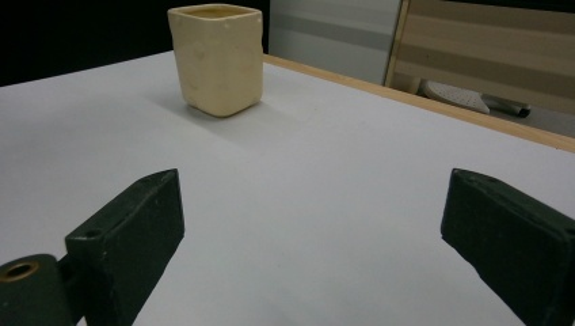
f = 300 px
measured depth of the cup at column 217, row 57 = 30.0 cm
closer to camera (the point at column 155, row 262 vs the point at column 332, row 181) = The point at column 155, row 262
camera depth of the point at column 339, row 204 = 23.4 cm
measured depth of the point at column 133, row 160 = 27.3 cm
